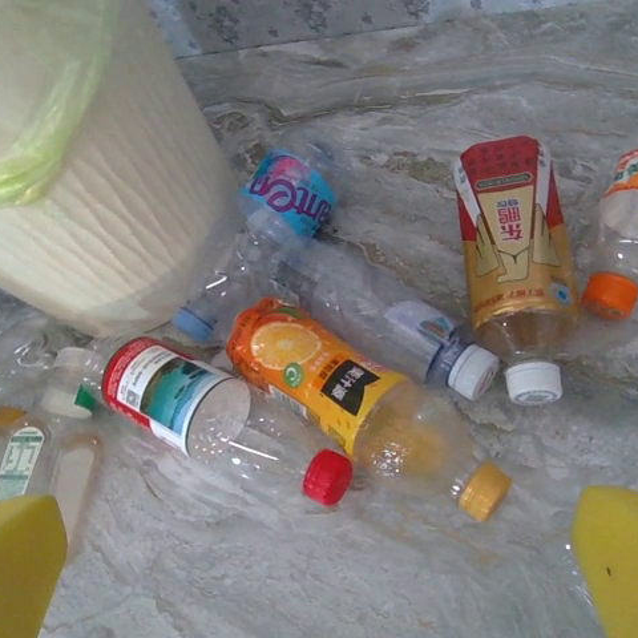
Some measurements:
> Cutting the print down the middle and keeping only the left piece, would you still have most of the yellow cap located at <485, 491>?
no
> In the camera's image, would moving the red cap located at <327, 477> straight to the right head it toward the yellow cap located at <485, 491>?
yes
